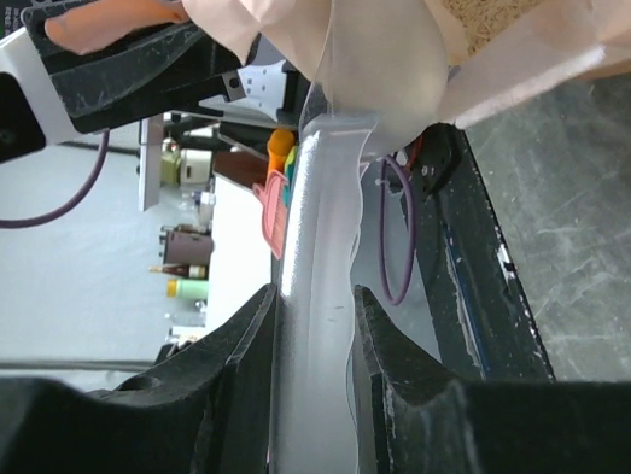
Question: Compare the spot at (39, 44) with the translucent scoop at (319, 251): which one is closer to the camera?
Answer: translucent scoop at (319, 251)

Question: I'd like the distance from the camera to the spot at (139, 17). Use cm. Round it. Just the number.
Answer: 22

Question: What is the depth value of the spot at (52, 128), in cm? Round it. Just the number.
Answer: 26

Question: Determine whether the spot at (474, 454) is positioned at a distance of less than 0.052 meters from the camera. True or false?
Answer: True

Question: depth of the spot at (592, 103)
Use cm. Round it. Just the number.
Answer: 28

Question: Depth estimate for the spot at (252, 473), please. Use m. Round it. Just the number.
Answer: 0.10

